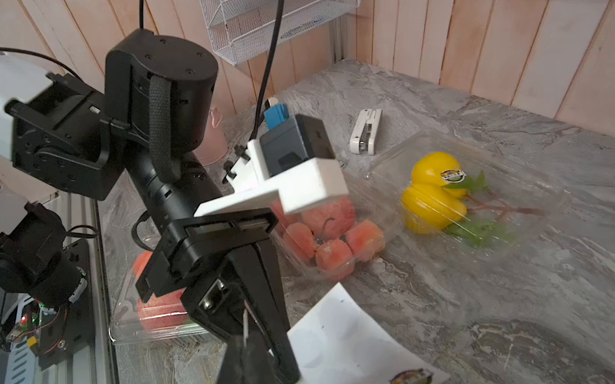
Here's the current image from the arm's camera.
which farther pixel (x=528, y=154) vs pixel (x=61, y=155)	pixel (x=528, y=154)
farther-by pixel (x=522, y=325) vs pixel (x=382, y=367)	7 inches
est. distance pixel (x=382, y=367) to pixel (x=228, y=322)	4 inches
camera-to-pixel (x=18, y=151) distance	7 inches
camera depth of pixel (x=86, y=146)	7 inches
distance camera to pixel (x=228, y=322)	8 inches
